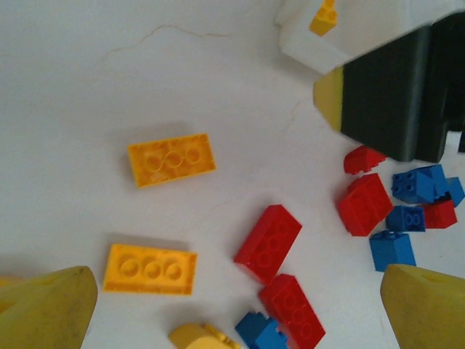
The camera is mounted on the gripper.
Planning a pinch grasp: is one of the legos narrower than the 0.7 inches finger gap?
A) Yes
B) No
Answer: B
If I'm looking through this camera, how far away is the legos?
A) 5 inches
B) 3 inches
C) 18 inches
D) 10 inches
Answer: D
